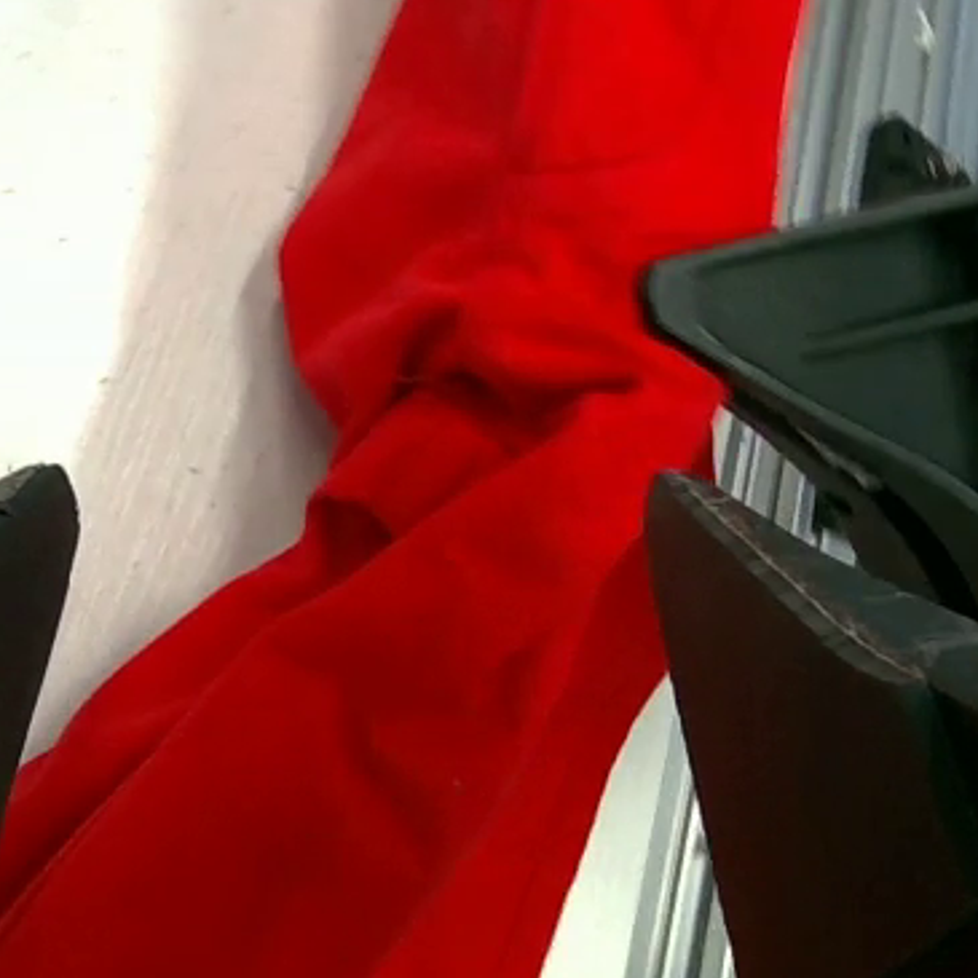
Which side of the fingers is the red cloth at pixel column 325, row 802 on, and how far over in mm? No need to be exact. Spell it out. Left: six millimetres
